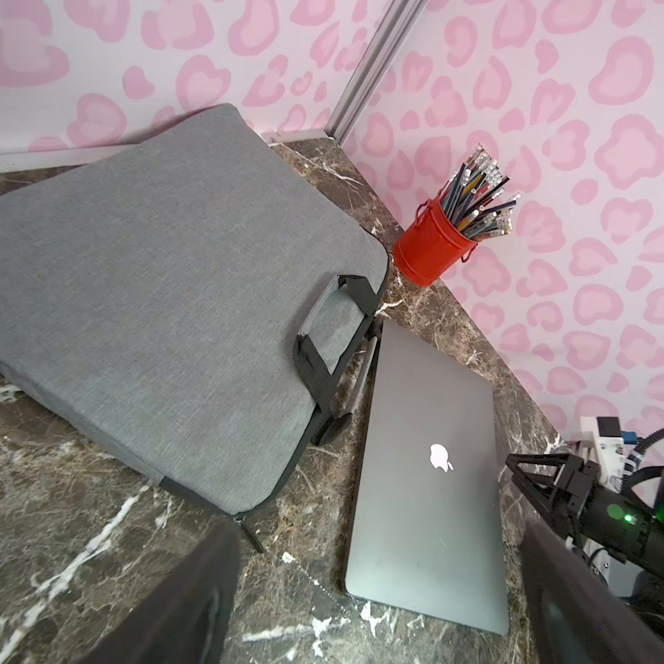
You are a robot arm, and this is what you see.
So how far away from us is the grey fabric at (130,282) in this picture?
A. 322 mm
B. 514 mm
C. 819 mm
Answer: A
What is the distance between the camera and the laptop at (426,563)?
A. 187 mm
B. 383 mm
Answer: B
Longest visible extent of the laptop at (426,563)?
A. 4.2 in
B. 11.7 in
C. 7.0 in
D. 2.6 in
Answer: B
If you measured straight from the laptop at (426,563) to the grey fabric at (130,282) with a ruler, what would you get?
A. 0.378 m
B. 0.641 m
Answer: A
